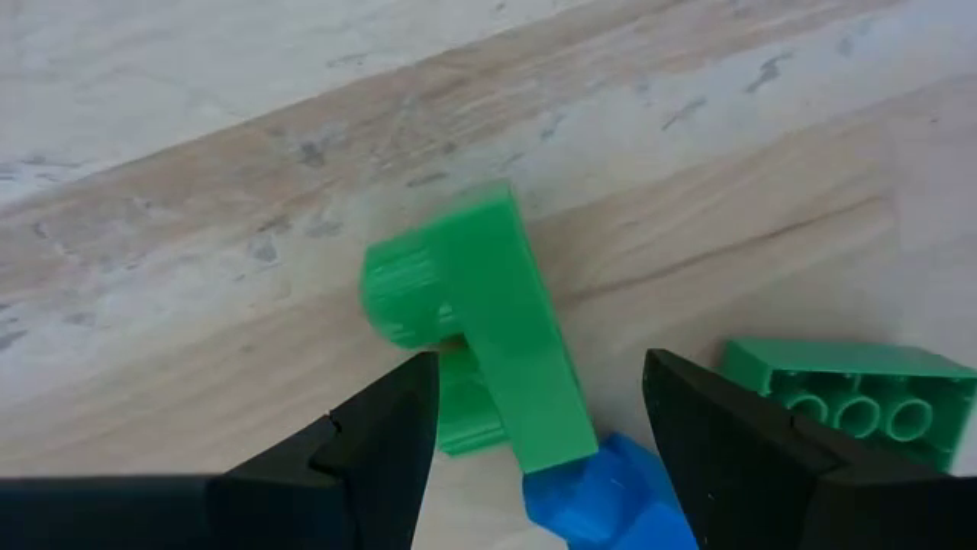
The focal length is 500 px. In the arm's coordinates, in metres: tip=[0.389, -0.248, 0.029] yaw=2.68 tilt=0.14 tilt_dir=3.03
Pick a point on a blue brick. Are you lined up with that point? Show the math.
Blue brick: at (611, 497)
Where the gripper would land: (537, 364)
Offset right in the picture: about 0.020 m
Offset up in the picture: about -0.040 m
Picture right, in the arm's axes = (cos(yaw), sin(yaw)) = (cos(2.68), sin(2.68)) = (-0.895, 0.445)
Picture up, in the arm's axes = (-sin(yaw), cos(yaw)) = (-0.445, -0.895)
Move = offset right * picture right + offset up * picture up = 0.020 * (-0.895, 0.445) + (-0.040) * (-0.445, -0.895) = (0.000, 0.045) m
Target = tip + move = (0.389, -0.248) + (0.000, 0.045) = (0.389, -0.203) m
Length of the move = sqrt(0.000^2 + 0.045^2) = 0.045 m
Lined up (within 0.02 m)? 0.045 >= 0.02, so no
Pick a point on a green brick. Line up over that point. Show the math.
Green brick: at (486, 344)
Where the gripper would land: (537, 364)
Offset right in the picture: about -0.011 m
Offset up in the picture: about 0.004 m
Picture right, in the arm's axes = (cos(yaw), sin(yaw)) = (cos(2.68), sin(2.68)) = (-0.895, 0.445)
Picture up, in the arm's axes = (-sin(yaw), cos(yaw)) = (-0.445, -0.895)
Move = offset right * picture right + offset up * picture up = -0.011 * (-0.895, 0.445) + 0.004 * (-0.445, -0.895) = (0.008, -0.008) m
Target = tip + move = (0.389, -0.248) + (0.008, -0.008) = (0.397, -0.256) m
Length of the move = sqrt(0.008^2 + (-0.008)^2) = 0.011 m
Lined up to begin with (within 0.02 m)? 0.011 < 0.02, so yes
